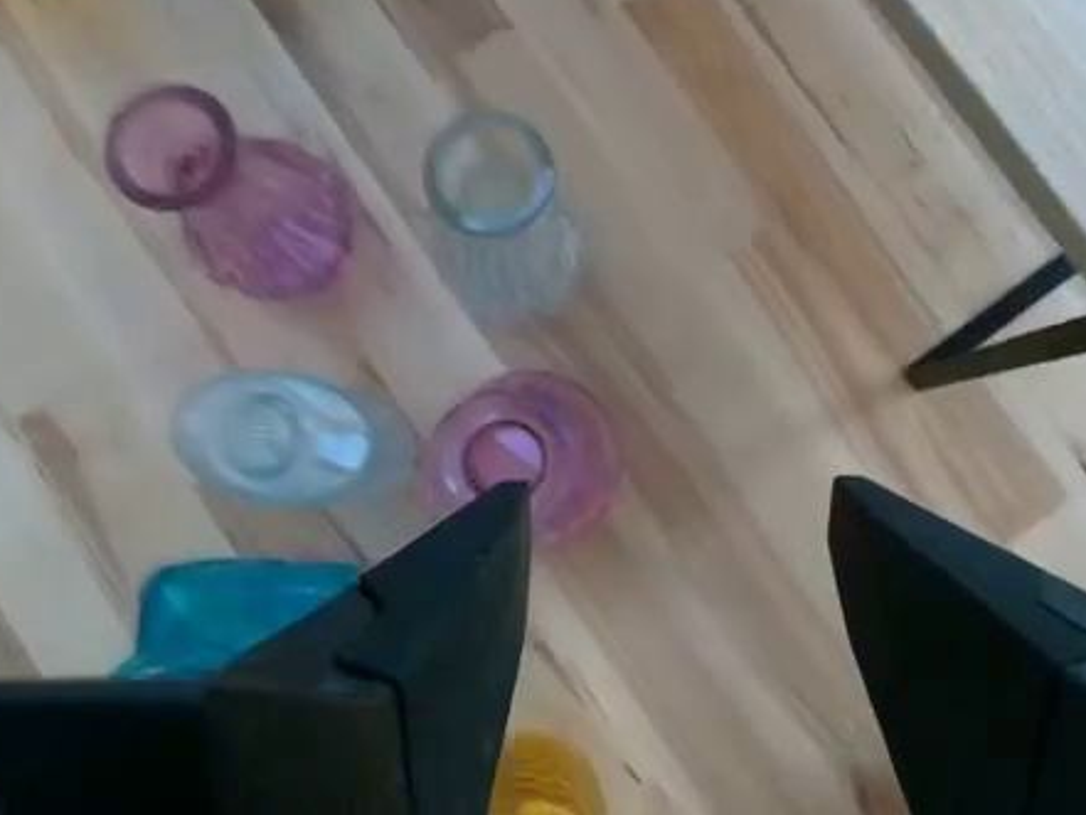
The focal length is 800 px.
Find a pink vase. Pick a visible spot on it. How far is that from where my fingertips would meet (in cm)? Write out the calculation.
Where the fingertips would meet: pixel (686, 510), depth ≈ 10.9 cm
Pink vase: pixel (262, 198), depth ≈ 26.7 cm
Forward = object depth − fingertip depth = 26.7 − 10.9 = 15.8 cm
Right of the fingertips ≈ -12.6 cm
Down from the fingertips ≈ -7.7 cm
Distance = √(forward² + right² + down²) = √(15.8² + (-12.6)² + (-7.7)²) = 21.6 cm
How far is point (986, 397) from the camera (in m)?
0.34
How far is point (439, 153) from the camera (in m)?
0.23
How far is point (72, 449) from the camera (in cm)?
32.5
